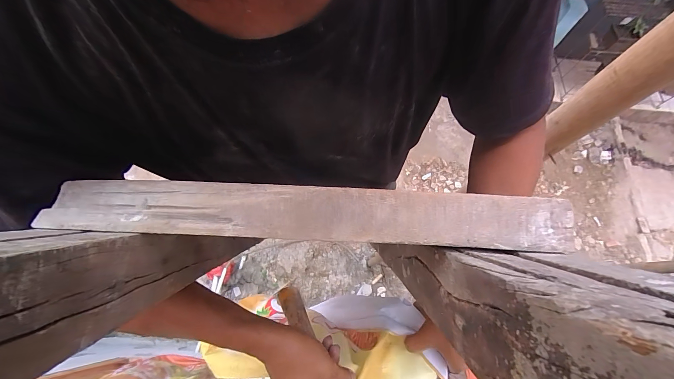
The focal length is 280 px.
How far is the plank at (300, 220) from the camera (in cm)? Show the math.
Edges: (57, 200), (573, 227)
True size ≈ 37.9 cm
Size in the image = √((573 - 57)² + (227 - 200)²) = 517 px
Depth = focal length · true size / size in the image = 280 · 37.9 / 517 = 20.5 cm
